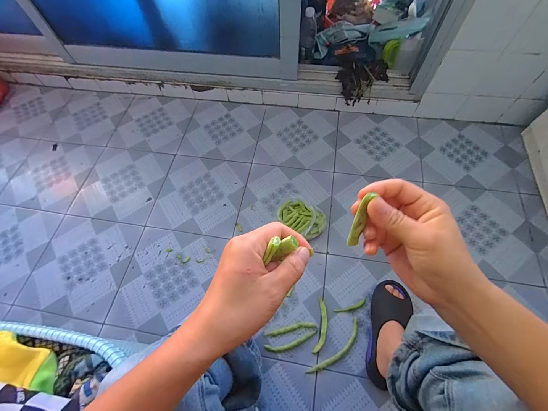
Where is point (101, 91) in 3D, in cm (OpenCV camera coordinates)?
(-76.7, -50.6, 113.6)

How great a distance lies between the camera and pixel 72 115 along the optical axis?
1089mm

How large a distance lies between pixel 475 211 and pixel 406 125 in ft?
1.270

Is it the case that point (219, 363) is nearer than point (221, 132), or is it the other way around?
point (219, 363)

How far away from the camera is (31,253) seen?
81.9cm

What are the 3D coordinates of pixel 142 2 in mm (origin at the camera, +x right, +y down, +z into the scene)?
(-459, -711, 896)

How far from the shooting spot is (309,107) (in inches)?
40.81

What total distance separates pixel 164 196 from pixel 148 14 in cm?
67.4

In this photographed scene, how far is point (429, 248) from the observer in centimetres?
20.9

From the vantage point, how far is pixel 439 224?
223mm

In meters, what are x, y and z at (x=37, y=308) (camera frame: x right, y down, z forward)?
(-0.690, 0.302, 0.748)

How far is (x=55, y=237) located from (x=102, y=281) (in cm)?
24.7

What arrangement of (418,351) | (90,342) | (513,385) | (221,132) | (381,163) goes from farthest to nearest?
(221,132) > (381,163) > (418,351) > (90,342) > (513,385)

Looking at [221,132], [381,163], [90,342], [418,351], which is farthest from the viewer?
[221,132]

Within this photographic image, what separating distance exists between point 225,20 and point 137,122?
0.526 metres

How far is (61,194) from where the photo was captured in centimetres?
91.1

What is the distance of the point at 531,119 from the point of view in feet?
2.871

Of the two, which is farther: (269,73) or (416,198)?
(269,73)

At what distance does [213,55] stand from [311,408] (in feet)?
3.810

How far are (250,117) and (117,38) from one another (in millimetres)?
635

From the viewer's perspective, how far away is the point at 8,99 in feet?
3.688

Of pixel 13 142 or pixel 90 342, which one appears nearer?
pixel 90 342

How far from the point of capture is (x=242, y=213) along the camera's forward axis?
2.812 ft
